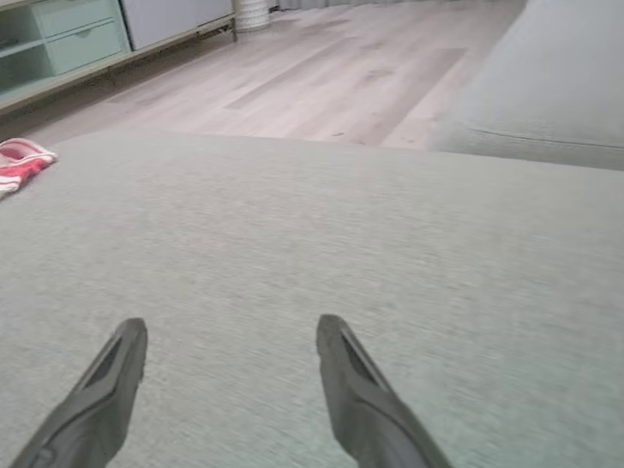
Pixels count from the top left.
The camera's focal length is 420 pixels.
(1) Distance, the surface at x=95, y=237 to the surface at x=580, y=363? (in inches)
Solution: 10.4 in
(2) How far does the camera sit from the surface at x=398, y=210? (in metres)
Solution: 0.269 m
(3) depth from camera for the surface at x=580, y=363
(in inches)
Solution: 6.6 in
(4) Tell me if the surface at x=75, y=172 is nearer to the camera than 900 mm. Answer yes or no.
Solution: yes
